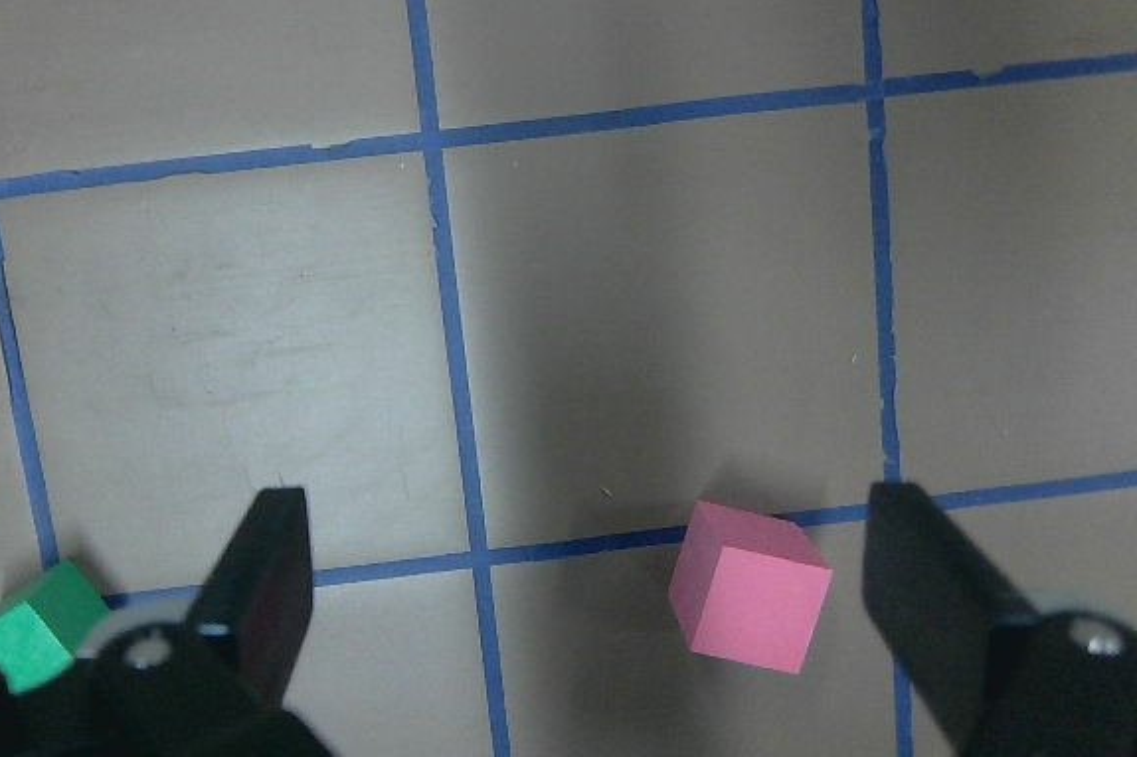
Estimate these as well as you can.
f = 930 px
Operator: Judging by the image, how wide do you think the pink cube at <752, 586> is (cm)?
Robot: approx. 8.2 centimetres
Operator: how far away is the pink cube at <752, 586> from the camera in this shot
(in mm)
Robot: approx. 474 millimetres
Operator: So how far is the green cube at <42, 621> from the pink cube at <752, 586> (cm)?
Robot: approx. 36.5 centimetres
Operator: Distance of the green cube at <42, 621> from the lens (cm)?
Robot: approx. 47.4 centimetres
